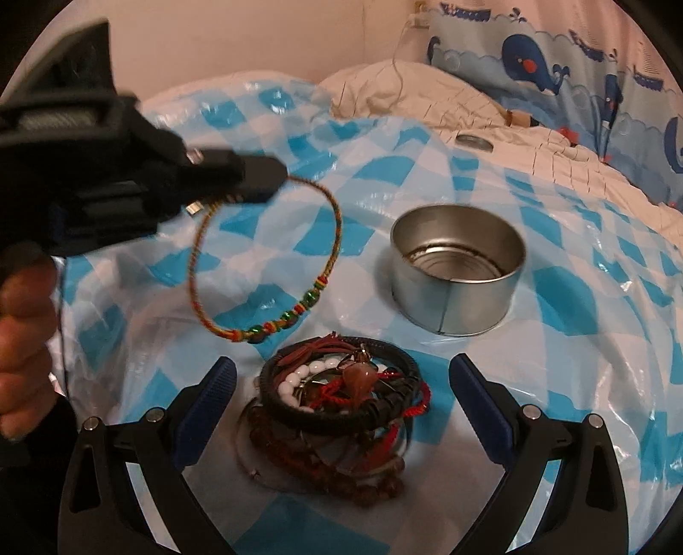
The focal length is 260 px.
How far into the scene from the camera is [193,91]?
0.299 metres

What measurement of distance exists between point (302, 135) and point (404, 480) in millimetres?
491

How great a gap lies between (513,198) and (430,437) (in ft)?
0.917

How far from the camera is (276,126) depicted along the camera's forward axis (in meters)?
0.363

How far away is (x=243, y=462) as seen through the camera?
0.097m

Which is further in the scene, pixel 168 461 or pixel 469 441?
pixel 469 441

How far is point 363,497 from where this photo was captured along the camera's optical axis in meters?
0.085

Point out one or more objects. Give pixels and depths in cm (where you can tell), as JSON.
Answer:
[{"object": "blue-checked plastic sheet", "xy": [576, 299]}, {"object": "yellow-red braided bracelet", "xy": [273, 314]}, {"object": "cream quilt", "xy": [534, 141], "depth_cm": 53.5}, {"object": "empty round metal tin", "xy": [459, 273]}, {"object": "flat metal lid", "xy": [474, 141], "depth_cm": 53.0}]

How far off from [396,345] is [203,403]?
114 mm

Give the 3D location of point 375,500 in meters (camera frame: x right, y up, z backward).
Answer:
(0.014, -0.093, -0.086)

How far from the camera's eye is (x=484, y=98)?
67.1 cm

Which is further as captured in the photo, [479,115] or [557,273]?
[479,115]

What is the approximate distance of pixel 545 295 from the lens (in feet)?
0.538

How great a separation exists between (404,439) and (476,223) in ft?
0.563

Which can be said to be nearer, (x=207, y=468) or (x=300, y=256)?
(x=207, y=468)

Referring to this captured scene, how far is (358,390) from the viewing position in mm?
114

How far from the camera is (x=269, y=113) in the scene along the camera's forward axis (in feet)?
1.166

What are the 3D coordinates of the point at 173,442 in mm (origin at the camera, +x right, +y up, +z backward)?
(-49, -45, -55)
